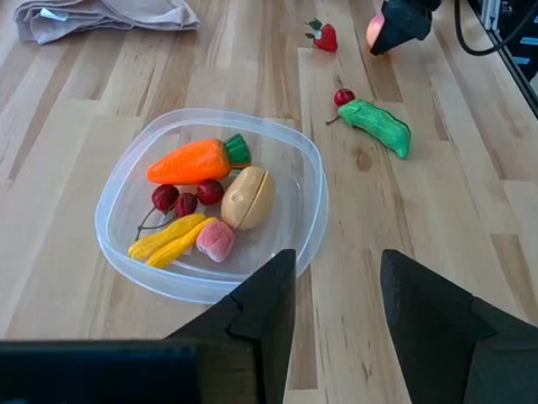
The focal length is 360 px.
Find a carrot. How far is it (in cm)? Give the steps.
Position in the image: (189, 161)
Edge pixels: (147, 171), (250, 151)
Size in the image = √((250 - 147)² + (171 - 151)²) = 105 px
Actual size ≈ 9.2 cm
Distance from the camera = focal length · actual size / size in the image = 360 · 9.2 / 105 = 31.5 cm
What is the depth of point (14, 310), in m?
0.267
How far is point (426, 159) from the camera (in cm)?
41.6
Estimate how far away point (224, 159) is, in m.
0.324
